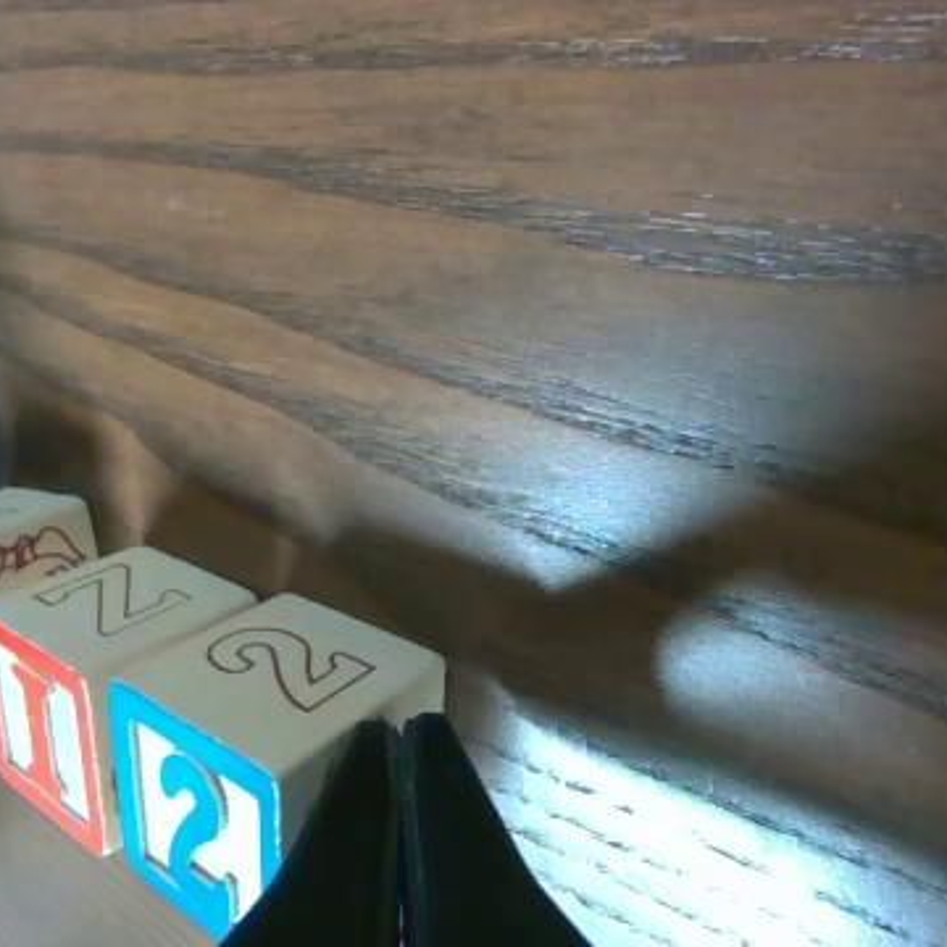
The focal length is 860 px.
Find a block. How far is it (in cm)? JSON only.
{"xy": [67, 632], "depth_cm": 11.6}
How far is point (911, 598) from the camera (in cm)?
7.2
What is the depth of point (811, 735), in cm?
8.1
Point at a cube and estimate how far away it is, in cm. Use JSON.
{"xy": [235, 711], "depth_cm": 9.5}
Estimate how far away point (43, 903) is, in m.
0.218
